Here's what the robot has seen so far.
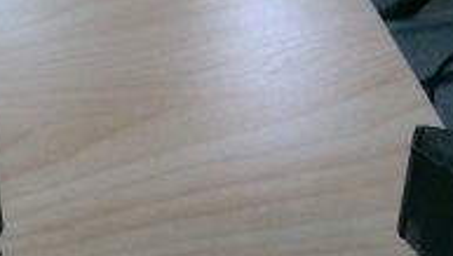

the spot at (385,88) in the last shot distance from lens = 193 mm.
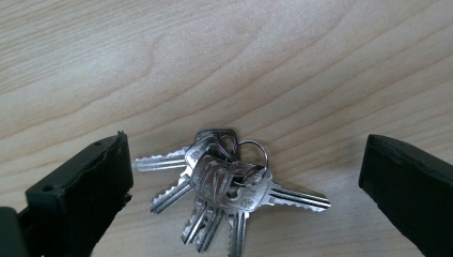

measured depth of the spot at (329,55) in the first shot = 212 mm.
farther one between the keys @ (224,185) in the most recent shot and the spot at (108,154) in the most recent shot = The keys @ (224,185) in the most recent shot.
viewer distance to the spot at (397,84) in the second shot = 96 mm.
